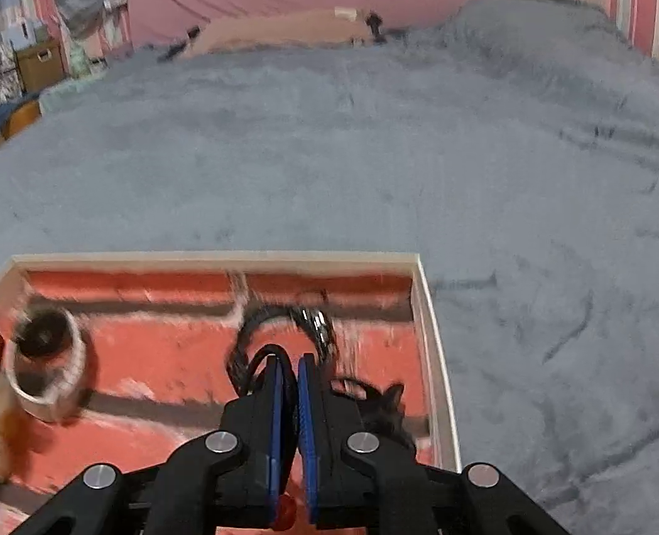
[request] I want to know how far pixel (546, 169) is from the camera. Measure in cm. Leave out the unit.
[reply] 42.8
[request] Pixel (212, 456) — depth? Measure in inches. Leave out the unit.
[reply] 2.6
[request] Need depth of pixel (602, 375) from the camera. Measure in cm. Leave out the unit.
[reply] 20.6
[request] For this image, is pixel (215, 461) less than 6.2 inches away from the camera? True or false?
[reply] True
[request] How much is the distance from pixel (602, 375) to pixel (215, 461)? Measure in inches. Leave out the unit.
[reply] 9.9
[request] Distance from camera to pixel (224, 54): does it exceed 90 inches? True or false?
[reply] False
